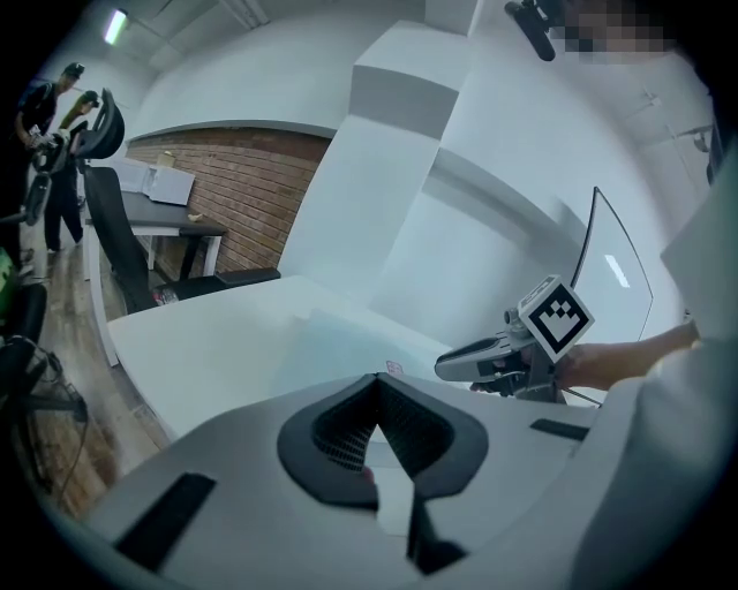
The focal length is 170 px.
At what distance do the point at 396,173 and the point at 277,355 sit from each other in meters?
0.681

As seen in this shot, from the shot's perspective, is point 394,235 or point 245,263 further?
point 245,263

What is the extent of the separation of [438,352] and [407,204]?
554 mm

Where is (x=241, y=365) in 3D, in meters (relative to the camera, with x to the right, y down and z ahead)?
(-0.183, 0.107, 0.201)

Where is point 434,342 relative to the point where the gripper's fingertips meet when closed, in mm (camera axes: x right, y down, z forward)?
(245, 158, 548)

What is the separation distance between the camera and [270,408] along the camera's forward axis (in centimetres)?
6.2

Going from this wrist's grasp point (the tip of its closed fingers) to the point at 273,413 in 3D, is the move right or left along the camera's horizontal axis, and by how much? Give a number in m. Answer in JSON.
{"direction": "left", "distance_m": 0.049}

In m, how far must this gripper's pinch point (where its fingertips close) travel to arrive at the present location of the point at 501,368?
0.181

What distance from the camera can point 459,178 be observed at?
69.5cm

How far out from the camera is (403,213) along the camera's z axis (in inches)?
23.64

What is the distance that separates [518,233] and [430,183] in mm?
515

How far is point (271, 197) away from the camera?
846 millimetres

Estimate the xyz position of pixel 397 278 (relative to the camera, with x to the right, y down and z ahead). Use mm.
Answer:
(126, -58, 826)

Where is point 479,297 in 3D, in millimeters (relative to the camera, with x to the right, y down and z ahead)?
(543, 38, 792)

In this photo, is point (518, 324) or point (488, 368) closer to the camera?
point (518, 324)

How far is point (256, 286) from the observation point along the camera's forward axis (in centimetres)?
42.1

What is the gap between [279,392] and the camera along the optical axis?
0.199m

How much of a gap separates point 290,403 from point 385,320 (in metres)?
0.588

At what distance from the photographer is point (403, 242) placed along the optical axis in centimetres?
79.3

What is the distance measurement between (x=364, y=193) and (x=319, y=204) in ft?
0.601

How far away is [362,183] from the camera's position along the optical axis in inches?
23.60

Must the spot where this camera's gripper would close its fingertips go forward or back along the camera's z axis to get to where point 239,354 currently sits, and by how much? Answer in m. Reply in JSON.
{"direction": "forward", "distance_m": 0.105}

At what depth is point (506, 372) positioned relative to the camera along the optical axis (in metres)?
0.178

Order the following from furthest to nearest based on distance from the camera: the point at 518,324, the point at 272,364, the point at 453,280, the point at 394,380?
the point at 453,280
the point at 272,364
the point at 518,324
the point at 394,380

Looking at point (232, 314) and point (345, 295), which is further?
point (345, 295)

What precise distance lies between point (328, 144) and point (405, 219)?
2.118 ft

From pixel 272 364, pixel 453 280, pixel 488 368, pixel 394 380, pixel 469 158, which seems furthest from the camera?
pixel 453 280
